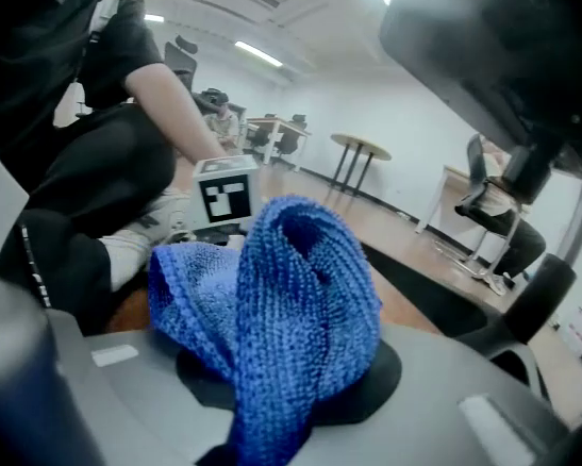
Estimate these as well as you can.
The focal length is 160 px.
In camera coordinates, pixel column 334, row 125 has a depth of 2.569 m.
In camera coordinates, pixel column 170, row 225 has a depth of 0.234 m.
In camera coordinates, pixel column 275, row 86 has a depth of 3.309 m.
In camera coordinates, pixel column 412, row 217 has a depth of 2.026 m.
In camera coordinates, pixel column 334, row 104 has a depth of 2.511 m.
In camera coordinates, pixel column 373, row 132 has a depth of 2.185 m.
